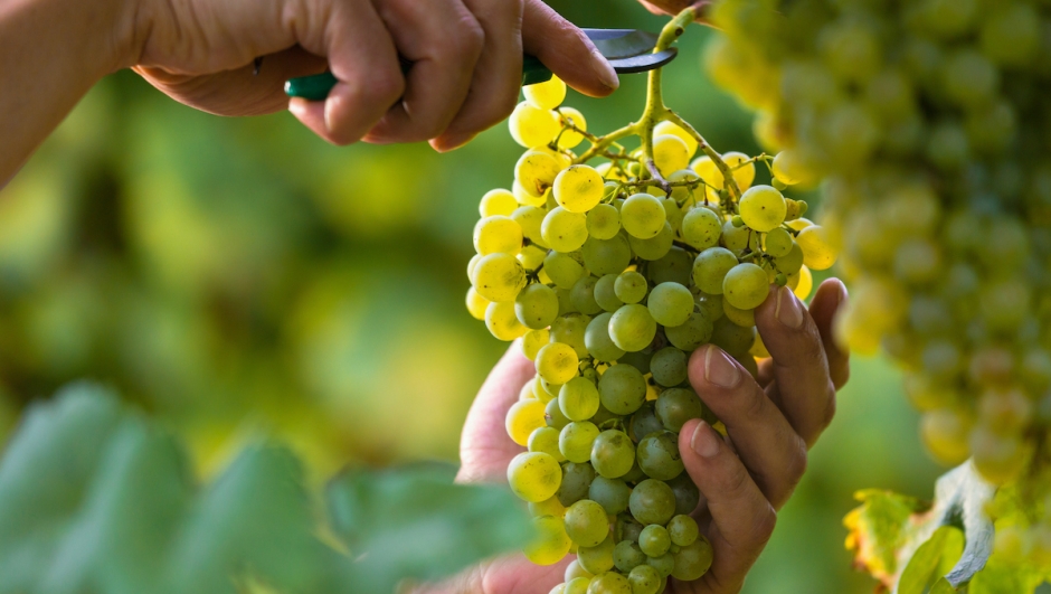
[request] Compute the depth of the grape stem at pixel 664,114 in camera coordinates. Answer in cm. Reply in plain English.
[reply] Depth: 39 centimeters.
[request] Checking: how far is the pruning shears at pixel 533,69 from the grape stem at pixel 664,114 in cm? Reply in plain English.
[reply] 5 centimeters or so.
